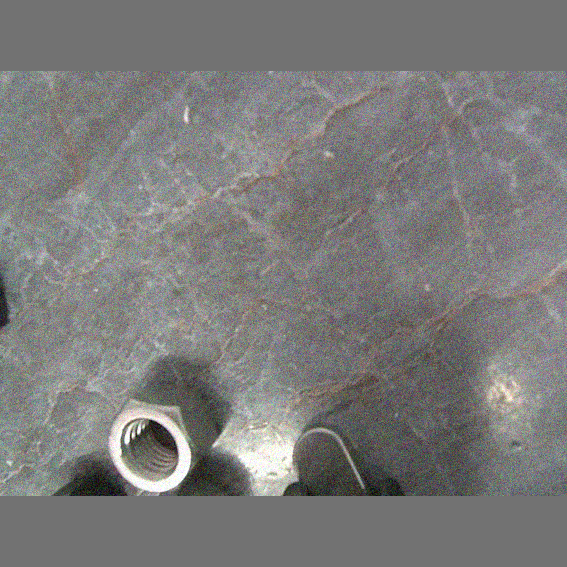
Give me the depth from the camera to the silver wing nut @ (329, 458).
91 millimeters

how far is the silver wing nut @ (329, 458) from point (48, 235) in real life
97 millimeters

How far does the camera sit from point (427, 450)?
85 millimeters

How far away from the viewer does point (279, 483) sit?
99 millimeters

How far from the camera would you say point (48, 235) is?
111 millimeters

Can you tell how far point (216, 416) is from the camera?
103 millimeters

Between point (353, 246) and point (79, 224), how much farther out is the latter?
23 millimeters

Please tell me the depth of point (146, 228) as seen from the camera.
101 millimeters

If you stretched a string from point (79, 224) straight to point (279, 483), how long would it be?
87 millimeters

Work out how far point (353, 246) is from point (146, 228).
56 millimeters

